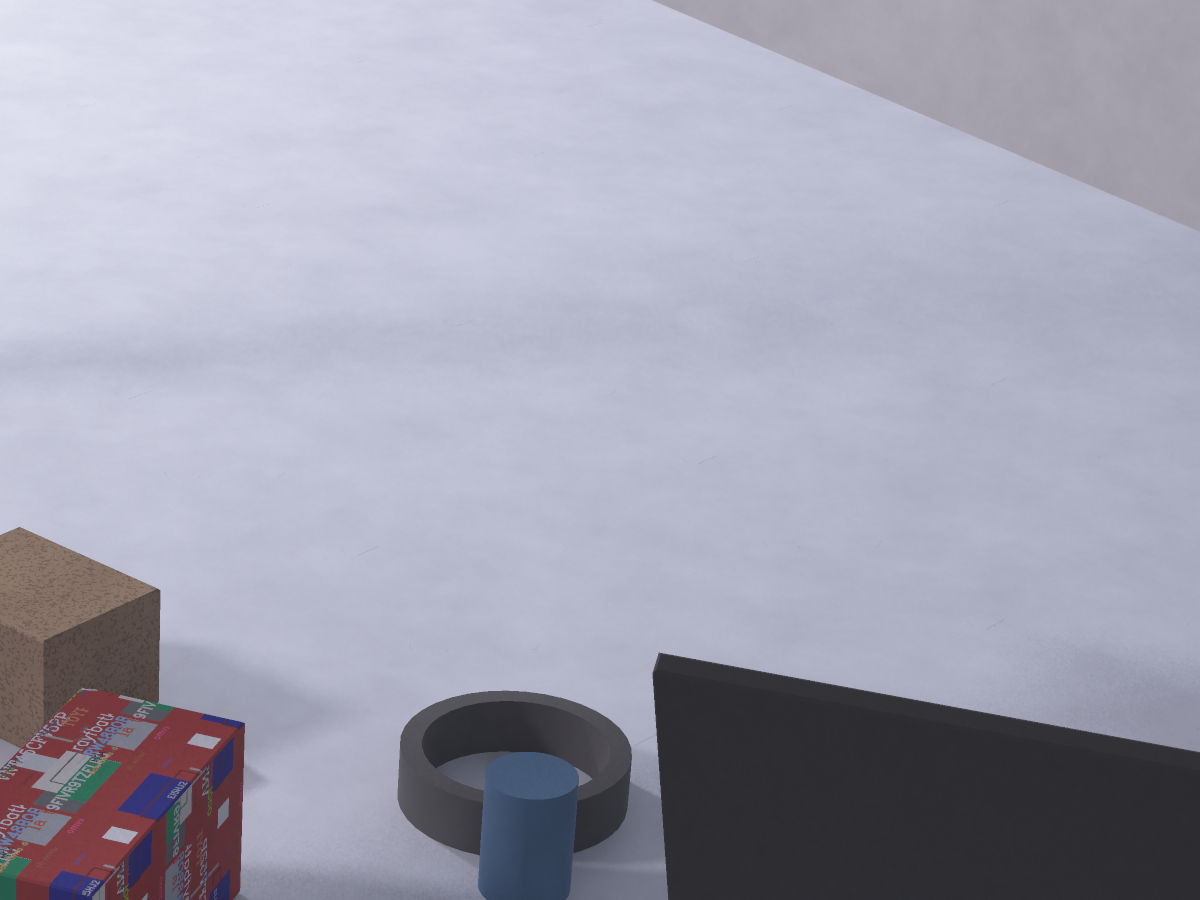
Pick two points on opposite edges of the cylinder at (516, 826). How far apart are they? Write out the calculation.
Real size ≈ 3.5 cm
Opposite edges: (482, 824), (574, 830)
Apparent size = √((574 - 482)² + (830 - 824)²) = 92 px
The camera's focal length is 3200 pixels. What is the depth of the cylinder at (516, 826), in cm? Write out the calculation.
Depth = focal length · real size / apparent size = 3200 · 3.5 / 92 = 121.7 cm
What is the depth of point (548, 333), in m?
1.754
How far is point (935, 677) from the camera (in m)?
1.419
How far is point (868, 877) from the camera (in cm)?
103.5
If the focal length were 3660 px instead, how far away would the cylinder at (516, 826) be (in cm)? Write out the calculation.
Depth = focal length · real size / apparent size = 3660 · 3.5 / 92 = 139.2 cm
